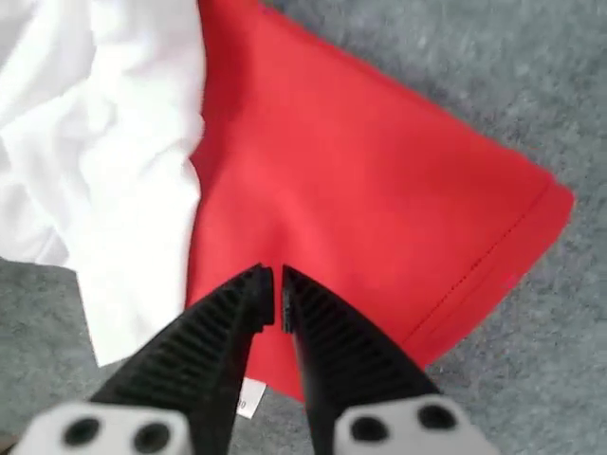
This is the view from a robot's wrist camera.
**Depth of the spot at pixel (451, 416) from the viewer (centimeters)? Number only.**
7.6

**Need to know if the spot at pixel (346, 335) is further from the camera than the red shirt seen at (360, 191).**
Nope.

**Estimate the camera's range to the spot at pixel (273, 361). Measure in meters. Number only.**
0.213

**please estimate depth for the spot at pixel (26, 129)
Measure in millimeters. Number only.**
180

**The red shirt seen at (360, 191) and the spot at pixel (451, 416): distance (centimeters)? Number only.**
12.0

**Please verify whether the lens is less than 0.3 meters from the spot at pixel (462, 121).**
Yep.

